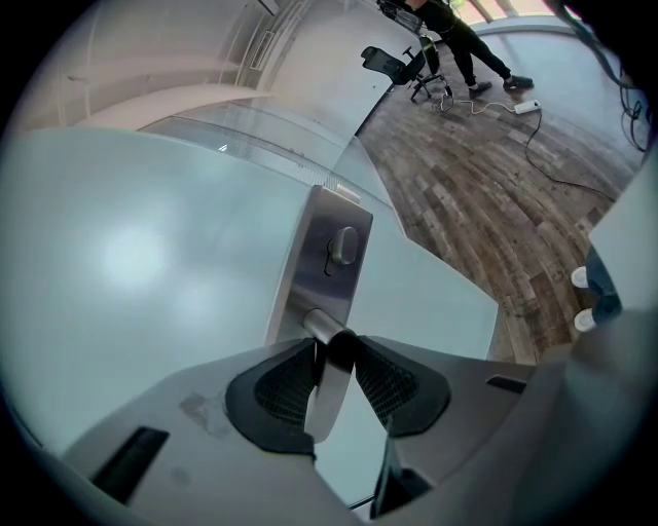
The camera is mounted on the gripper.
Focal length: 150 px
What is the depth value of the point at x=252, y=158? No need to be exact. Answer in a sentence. The point at x=252, y=158 sits 86 centimeters from the camera.
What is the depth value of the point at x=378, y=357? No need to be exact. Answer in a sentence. The point at x=378, y=357 sits 7 centimeters from the camera.
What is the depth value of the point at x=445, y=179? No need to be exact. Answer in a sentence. The point at x=445, y=179 sits 105 centimeters from the camera.
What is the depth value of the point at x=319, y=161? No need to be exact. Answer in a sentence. The point at x=319, y=161 sits 125 centimeters from the camera.
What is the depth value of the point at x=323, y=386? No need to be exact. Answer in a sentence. The point at x=323, y=386 sits 9 centimeters from the camera.
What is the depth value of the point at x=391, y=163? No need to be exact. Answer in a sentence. The point at x=391, y=163 sits 183 centimeters from the camera.
